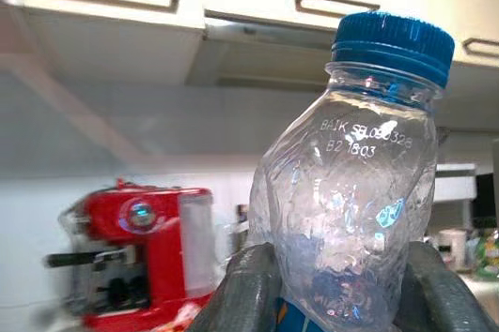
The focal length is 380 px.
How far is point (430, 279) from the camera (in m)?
0.075
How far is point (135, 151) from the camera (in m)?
0.894
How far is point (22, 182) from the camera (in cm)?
81.6
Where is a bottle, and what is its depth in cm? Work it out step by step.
Pixel: (342, 195)
Opposite edges: (249, 214), (408, 241)
Size in pixels = √((408 - 249)² + (241 - 214)²) = 161 px
Actual size ≈ 3.8 cm
Depth = focal length × actual size / size in pixels = 380 × 3.8 / 161 = 9.0 cm
